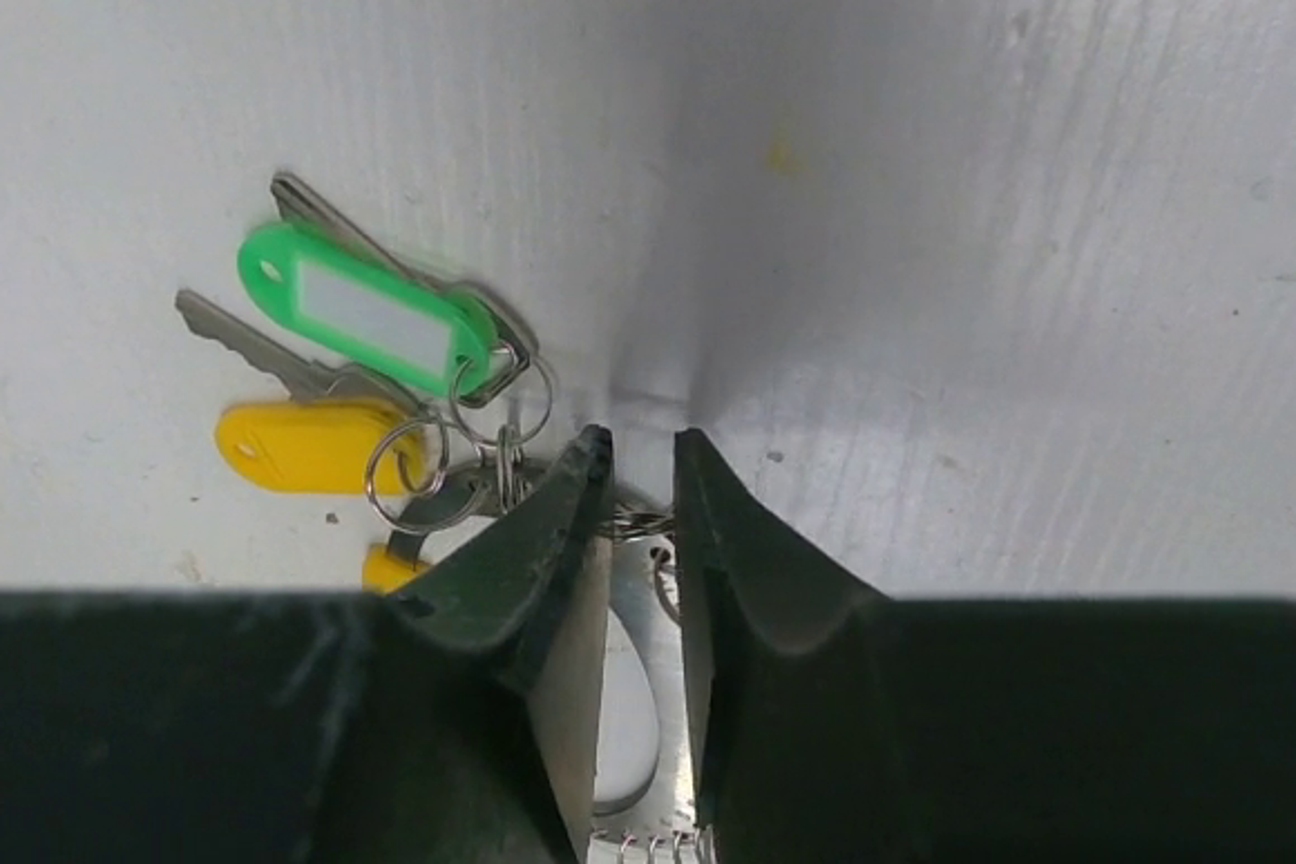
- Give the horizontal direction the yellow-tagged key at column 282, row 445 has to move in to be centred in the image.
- Right.
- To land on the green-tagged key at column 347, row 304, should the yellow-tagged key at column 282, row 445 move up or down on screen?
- Up.
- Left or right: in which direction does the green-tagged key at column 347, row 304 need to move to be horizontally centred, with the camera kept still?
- Right.
